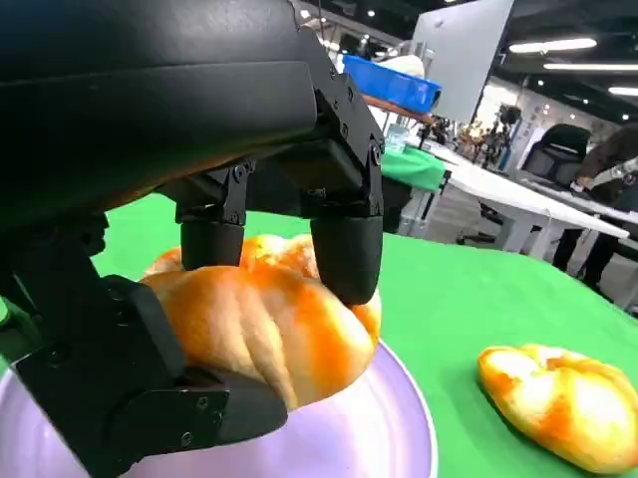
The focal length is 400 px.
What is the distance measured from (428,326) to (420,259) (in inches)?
7.19

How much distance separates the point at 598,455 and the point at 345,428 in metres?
0.150

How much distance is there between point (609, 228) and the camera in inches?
41.43

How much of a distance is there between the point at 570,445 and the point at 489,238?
111.70 inches

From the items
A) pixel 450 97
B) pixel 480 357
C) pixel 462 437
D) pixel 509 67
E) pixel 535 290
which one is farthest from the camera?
pixel 509 67

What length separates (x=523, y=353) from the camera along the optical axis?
28.9cm

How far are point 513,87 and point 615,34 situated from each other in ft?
3.500

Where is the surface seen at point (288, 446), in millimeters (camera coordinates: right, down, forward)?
(-17, 100, 189)

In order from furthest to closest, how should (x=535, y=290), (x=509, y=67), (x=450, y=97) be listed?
(x=509, y=67), (x=450, y=97), (x=535, y=290)

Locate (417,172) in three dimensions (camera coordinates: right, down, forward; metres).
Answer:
(0.206, -0.151, 0.873)

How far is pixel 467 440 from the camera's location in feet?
0.758

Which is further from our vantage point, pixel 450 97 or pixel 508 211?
pixel 450 97

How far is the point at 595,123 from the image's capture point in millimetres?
4863

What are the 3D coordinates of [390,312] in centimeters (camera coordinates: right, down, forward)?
(6.0, 6.6, 35.8)

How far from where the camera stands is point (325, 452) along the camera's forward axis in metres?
0.191

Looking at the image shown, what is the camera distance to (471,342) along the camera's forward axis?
348 millimetres

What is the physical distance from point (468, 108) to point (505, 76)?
14.407 ft

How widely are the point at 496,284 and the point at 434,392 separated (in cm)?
30.1

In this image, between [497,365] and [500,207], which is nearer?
[497,365]

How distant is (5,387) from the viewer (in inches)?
6.01

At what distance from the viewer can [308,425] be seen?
205 mm

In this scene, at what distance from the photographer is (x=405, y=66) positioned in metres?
0.929
